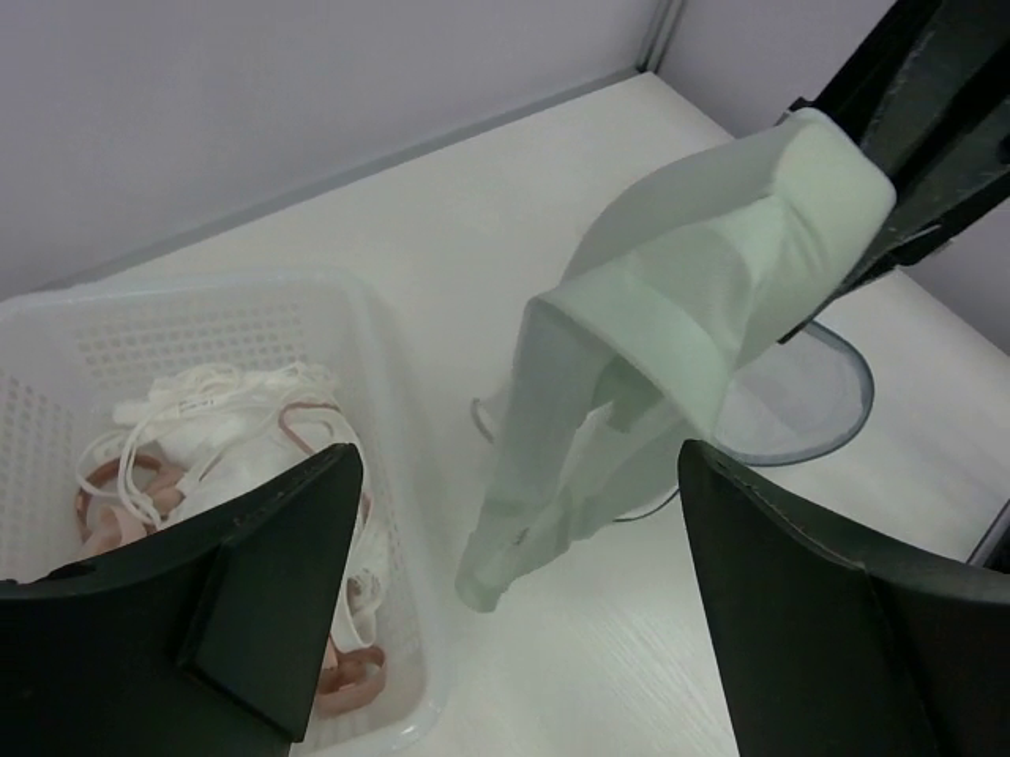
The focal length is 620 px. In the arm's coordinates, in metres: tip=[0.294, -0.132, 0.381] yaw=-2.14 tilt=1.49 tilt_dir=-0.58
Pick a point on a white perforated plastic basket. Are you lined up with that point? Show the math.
White perforated plastic basket: at (221, 308)
Where the gripper would land if lowered vertically: (455, 665)
Error right in the image ~ -0.199 m
Error up in the image ~ 0.249 m
Image right, in the arm's axes = (cos(yaw), sin(yaw)) = (cos(-2.14), sin(-2.14)) = (-0.539, -0.842)
Image up, in the arm's axes = (-sin(yaw), cos(yaw)) = (0.842, -0.539)
Move = error right * image right + error up * image up = -0.199 * (-0.539, -0.842) + 0.249 * (0.842, -0.539) = (0.317, 0.033) m
Target = tip + move = (0.294, -0.132) + (0.317, 0.033) = (0.611, -0.099) m
Length of the move = sqrt(0.317**2 + 0.033**2) = 0.319 m
Lined up (within 0.02 m)? 0.319 >= 0.02, so no
